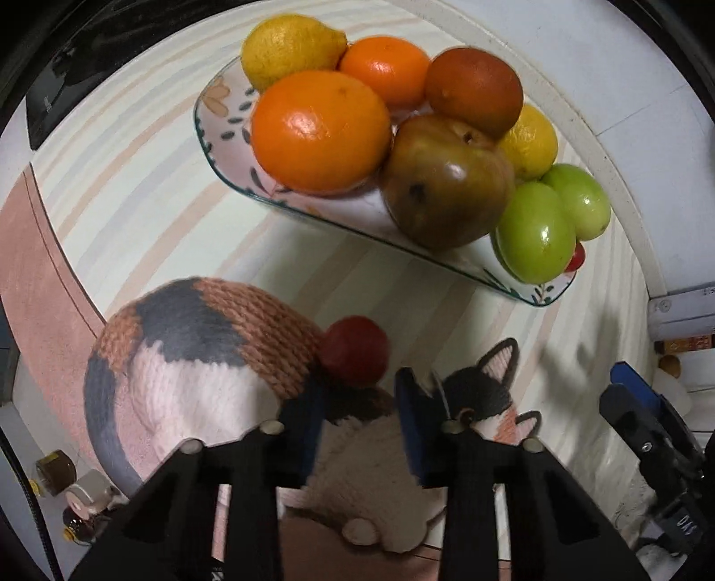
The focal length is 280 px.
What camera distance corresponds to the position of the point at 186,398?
0.357 ft

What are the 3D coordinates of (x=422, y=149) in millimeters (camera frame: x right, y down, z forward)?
(23, -57, 88)

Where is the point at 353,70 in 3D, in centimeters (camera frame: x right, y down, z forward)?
(-0.3, -12.8, 11.0)

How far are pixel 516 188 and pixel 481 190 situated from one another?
0.067 metres

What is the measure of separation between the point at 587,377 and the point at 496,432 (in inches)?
5.44

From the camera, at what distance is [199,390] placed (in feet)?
0.366

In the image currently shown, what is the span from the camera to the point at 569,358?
0.604 ft

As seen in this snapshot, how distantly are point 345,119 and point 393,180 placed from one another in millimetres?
31

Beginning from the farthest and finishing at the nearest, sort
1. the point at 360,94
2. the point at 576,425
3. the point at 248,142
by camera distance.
the point at 576,425 > the point at 248,142 > the point at 360,94

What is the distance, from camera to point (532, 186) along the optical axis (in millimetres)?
125

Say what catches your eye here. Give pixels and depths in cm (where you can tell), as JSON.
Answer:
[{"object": "small red fruit", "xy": [353, 356], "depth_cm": 11.2}, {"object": "cat-pattern mat", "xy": [191, 358], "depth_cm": 11.3}, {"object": "brown pear", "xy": [446, 184], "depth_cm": 8.9}, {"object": "plate", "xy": [210, 107], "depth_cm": 10.3}, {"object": "lemon", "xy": [290, 47]}]

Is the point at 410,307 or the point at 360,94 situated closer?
the point at 360,94

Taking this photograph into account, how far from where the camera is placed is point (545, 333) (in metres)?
0.176

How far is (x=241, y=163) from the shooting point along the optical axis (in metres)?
0.112

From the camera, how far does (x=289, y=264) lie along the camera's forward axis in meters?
0.132

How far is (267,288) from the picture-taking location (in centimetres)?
12.7

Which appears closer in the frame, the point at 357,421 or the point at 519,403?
the point at 357,421

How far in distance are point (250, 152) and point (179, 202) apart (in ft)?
0.157
